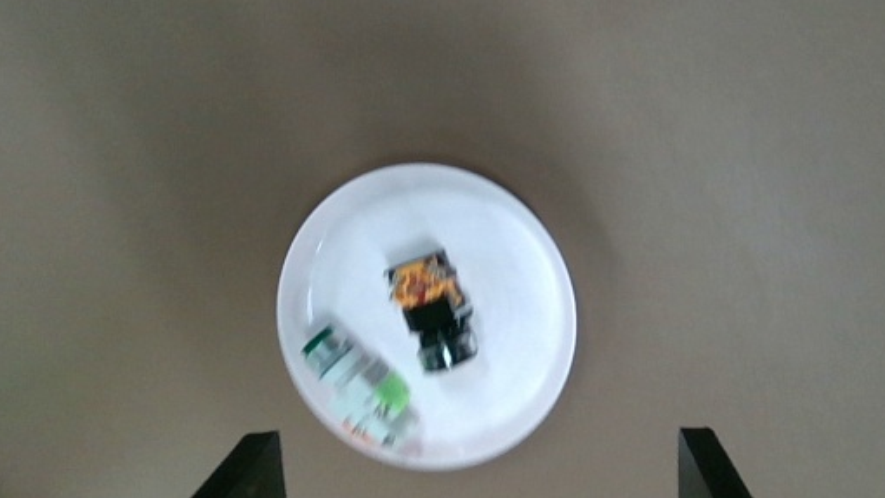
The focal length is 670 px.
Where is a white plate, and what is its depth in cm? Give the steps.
Location: (394, 212)
Edges: (426, 165), (426, 469)
Size in the image = 469 - 165 = 304 px
Real size: about 18.4 cm
Depth = focal length * real size / size in the image = 670 * 18.4 / 304 = 40.6 cm
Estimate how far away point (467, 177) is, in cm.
38.9
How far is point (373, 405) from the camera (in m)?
0.393
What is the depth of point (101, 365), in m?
0.449
